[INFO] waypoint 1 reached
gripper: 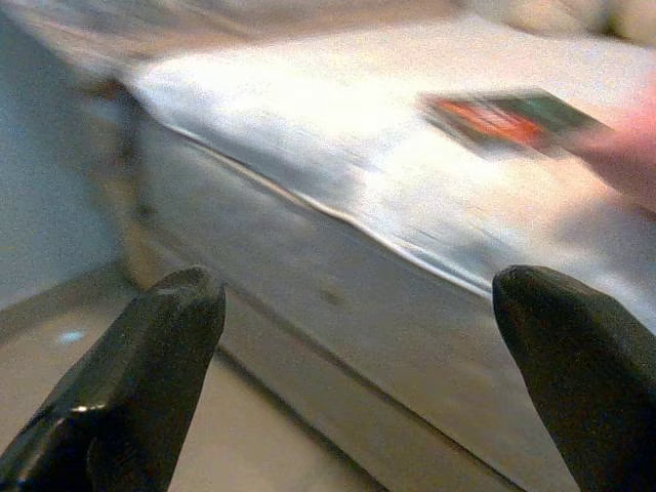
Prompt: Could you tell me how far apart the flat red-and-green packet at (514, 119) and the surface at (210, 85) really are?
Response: My estimate is 462mm.

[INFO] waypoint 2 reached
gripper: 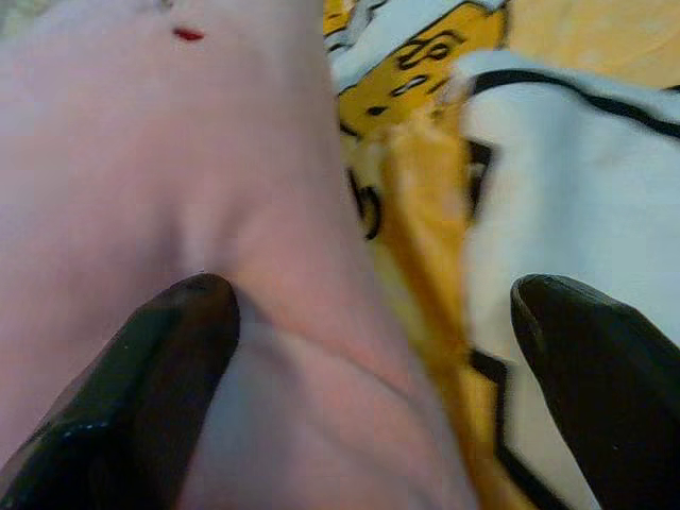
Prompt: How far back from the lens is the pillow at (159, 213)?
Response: That's 102mm.

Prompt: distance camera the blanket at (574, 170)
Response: Somewhere near 131mm.

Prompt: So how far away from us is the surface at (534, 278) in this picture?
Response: Roughly 97mm.

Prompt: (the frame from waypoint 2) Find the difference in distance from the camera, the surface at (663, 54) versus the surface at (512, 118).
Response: It's 62mm deeper.

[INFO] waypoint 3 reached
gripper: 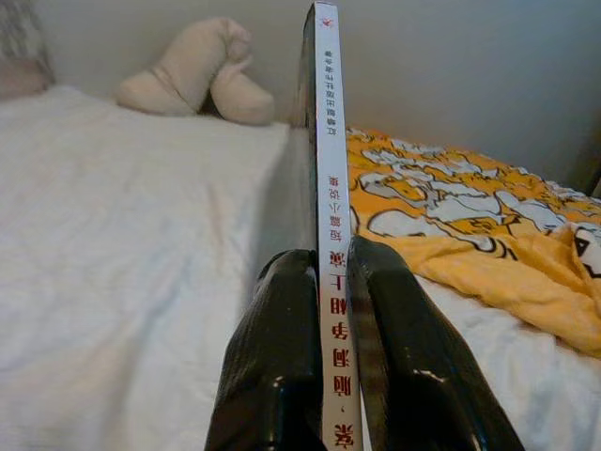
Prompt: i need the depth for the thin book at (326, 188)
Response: 103mm, roughly.

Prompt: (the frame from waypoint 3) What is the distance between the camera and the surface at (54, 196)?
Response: It's roughly 512mm from the lens.

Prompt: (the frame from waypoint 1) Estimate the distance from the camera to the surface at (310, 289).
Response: It's 605mm away.

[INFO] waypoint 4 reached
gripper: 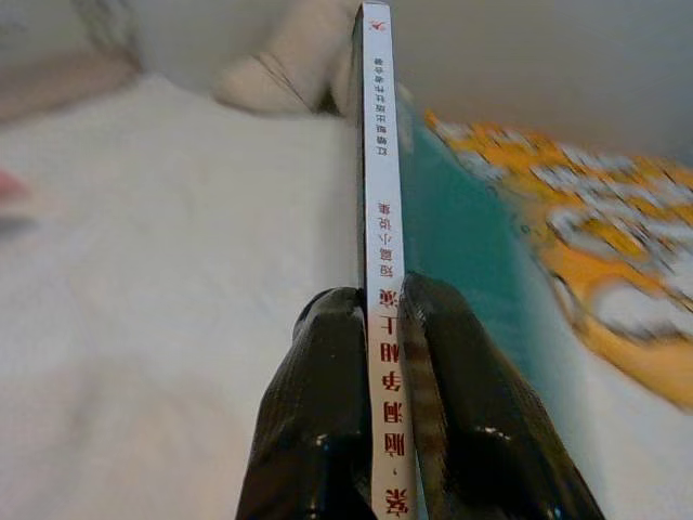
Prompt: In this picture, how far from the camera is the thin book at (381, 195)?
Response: It's roughly 107mm from the lens.

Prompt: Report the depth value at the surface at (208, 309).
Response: Roughly 386mm.

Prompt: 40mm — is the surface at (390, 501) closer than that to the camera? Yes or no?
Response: no

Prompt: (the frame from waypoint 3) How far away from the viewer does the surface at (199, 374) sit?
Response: I'd estimate 293mm.

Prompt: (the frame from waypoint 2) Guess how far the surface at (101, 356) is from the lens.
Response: The camera is 67mm from the surface at (101, 356).

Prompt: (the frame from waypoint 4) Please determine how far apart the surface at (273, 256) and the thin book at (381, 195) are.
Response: approx 383mm

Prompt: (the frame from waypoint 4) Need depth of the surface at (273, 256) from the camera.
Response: The camera is 480mm from the surface at (273, 256).

